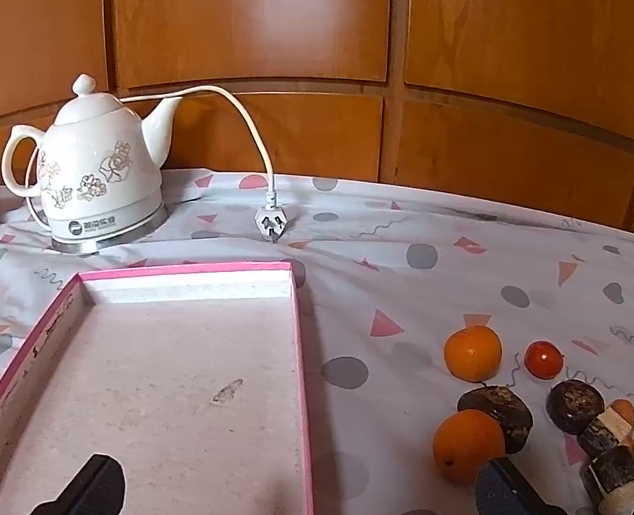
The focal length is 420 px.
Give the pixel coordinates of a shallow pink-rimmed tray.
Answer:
(306, 404)

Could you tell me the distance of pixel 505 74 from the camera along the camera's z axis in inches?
18.34

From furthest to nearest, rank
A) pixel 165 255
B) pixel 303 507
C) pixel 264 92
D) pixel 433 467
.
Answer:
pixel 264 92
pixel 165 255
pixel 433 467
pixel 303 507

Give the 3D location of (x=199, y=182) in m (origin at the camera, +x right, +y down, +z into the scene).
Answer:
(-0.151, -0.101, 0.533)

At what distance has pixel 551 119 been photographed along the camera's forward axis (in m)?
0.48

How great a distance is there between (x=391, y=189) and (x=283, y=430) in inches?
14.94

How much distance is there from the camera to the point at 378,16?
455 mm

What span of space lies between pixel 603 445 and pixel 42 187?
55.9 cm

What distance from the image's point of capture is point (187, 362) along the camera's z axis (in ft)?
0.86

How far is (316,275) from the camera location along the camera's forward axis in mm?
351

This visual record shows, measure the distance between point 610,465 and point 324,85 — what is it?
0.49 m

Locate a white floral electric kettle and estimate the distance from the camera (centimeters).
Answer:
(100, 178), 39.8 centimeters

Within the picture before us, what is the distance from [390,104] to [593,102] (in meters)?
0.28

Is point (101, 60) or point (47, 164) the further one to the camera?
point (101, 60)

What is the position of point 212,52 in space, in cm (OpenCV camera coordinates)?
(-13.0, -27.3, 49.5)

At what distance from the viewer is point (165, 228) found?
466 millimetres

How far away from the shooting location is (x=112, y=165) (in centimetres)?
40.1

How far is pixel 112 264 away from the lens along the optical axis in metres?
0.38

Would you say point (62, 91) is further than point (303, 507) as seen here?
Yes
